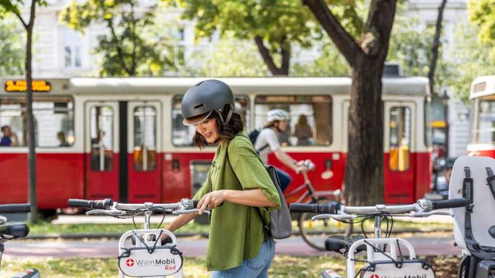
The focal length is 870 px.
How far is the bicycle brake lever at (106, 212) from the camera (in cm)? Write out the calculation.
Edges: (86, 212), (126, 213)
Real size ≈ 21.1 cm
Size in pixels = √((126 − 86)² + (213 − 212)²) = 40 px
Depth = focal length × real size / size in pixels = 870 × 21.1 / 40 = 458.9 cm
